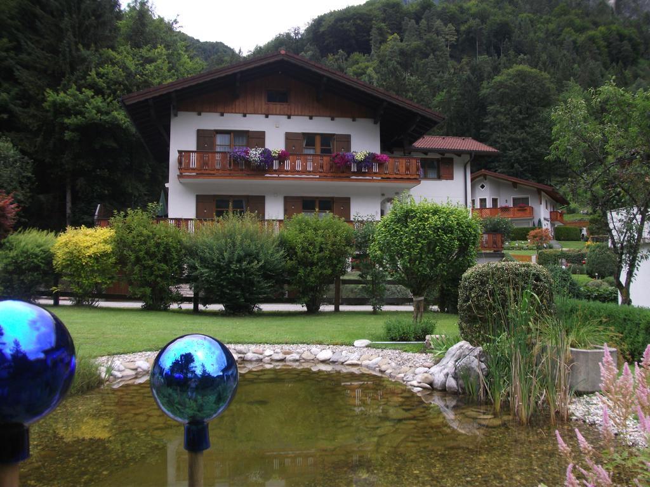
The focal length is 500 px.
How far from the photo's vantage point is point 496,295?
6.57 meters

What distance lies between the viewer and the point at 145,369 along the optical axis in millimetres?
8477

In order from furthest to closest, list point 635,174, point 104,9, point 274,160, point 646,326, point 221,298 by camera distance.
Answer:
point 104,9 → point 274,160 → point 221,298 → point 635,174 → point 646,326

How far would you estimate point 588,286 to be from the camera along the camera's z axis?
16016mm

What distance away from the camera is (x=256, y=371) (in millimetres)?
8758

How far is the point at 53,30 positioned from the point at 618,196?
1226 inches

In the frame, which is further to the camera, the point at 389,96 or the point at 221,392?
the point at 389,96

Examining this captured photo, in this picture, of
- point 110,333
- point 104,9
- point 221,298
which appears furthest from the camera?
point 104,9

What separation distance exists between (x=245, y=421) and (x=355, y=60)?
2733 inches

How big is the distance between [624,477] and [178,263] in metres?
13.0

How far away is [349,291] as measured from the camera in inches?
665

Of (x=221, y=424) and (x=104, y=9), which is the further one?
(x=104, y=9)

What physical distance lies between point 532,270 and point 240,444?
4.75m

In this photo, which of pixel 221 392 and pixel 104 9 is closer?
pixel 221 392

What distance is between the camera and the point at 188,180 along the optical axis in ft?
72.0

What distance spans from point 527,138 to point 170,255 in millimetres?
49462

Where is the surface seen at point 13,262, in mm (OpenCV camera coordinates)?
(-9363, 562, 14891)

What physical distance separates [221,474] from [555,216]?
4920 centimetres

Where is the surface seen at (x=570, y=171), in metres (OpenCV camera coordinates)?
(4.99, -1.47, 10.09)

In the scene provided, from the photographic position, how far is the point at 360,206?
24.1 meters

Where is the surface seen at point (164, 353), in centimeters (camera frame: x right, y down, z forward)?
(-61, 42, 187)

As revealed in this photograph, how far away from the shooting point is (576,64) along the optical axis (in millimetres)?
73438

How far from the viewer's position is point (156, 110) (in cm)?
2248
